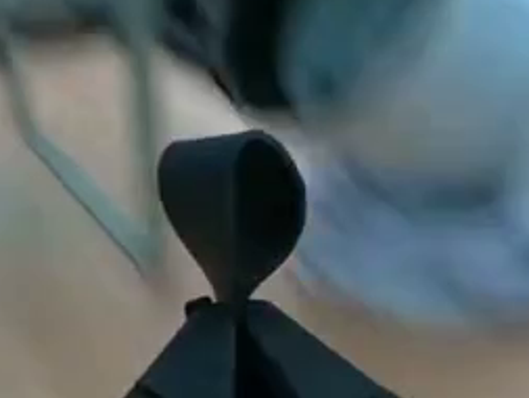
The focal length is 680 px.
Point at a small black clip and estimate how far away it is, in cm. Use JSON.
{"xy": [231, 208], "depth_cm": 10.9}
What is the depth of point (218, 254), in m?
0.110
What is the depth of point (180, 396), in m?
0.071
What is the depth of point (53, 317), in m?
0.300
